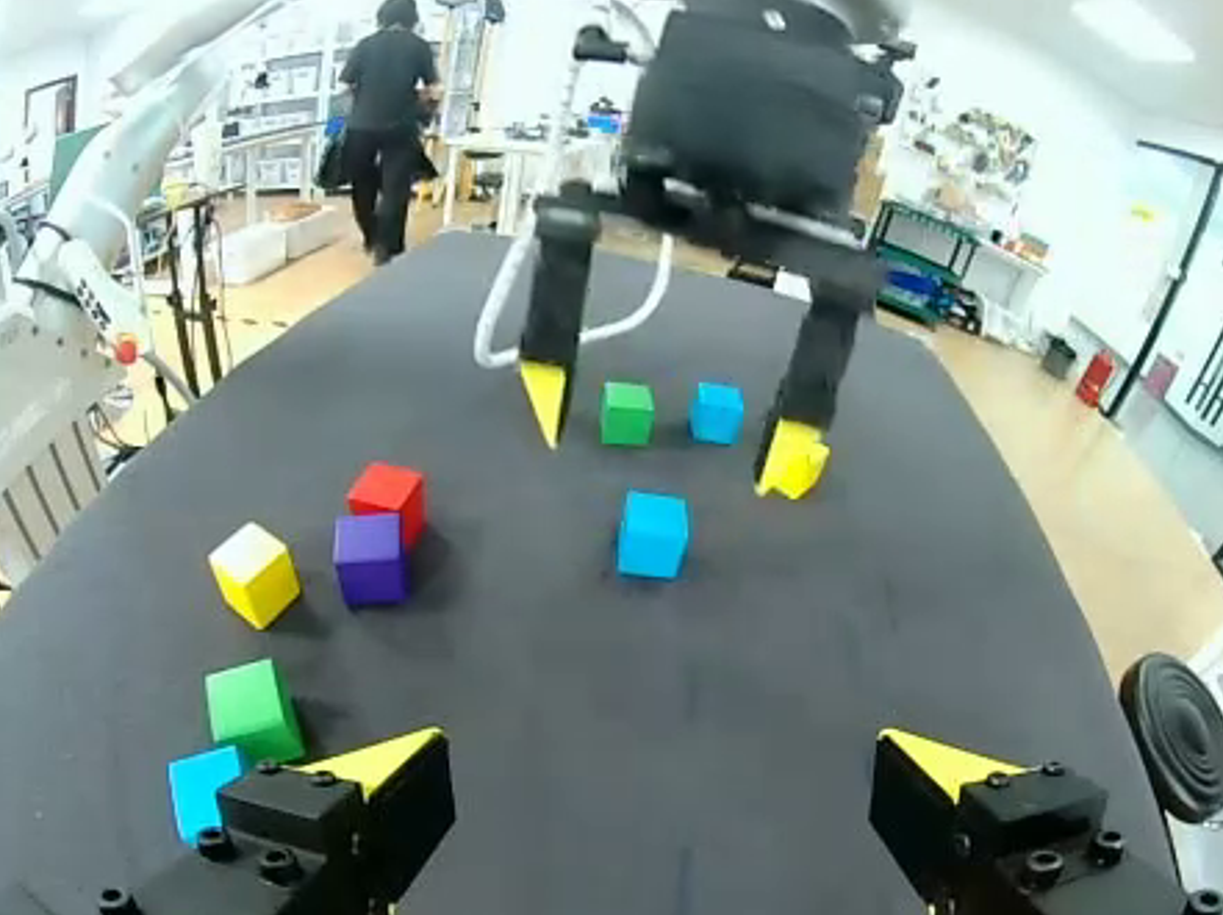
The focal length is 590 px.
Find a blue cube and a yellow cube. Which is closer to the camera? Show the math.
Blue cube: pixel (655, 519), depth ≈ 28.8 cm
Yellow cube: pixel (256, 569), depth ≈ 20.1 cm
Comparison: 20.1 < 28.8
Closer: yellow cube
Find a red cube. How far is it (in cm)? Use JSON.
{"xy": [384, 486], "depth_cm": 25.9}
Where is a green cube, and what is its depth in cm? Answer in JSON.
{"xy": [250, 700], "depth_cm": 16.3}
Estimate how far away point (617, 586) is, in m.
0.290
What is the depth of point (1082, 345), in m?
4.102
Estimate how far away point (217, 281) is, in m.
2.020
